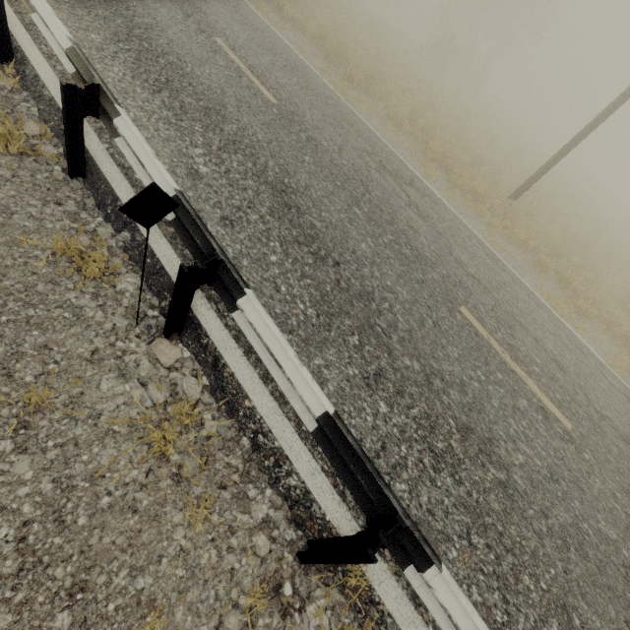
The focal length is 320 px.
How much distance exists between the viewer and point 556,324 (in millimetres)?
6707

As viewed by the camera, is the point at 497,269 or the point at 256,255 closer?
the point at 256,255

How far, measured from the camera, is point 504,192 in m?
11.1

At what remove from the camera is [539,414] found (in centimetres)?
427

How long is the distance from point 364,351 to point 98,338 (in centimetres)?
246

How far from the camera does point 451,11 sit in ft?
111

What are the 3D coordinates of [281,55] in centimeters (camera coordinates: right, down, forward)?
(-89, -682, 828)

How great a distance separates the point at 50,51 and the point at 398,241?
209 inches

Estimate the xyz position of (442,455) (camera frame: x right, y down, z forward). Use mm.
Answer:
(1270, 1398, 3139)

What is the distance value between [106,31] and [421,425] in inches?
279

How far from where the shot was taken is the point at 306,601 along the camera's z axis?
7.02 ft

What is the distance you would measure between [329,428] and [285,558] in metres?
1.01

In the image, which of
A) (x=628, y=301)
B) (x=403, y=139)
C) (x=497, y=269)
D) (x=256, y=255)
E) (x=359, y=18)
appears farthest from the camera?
(x=359, y=18)

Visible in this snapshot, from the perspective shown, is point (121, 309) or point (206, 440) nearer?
point (206, 440)

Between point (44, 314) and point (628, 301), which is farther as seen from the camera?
point (628, 301)

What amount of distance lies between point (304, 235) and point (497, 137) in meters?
21.5

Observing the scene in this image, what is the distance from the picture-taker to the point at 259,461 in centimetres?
248

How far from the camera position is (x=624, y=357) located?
7758 millimetres

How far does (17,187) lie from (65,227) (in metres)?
0.58

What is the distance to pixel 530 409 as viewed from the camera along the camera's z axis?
423 centimetres

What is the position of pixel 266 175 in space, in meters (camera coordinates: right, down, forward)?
(-0.70, -2.00, 4.52)

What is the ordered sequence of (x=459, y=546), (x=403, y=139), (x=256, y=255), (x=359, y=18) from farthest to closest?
(x=359, y=18), (x=403, y=139), (x=256, y=255), (x=459, y=546)

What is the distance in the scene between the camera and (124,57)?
460 cm
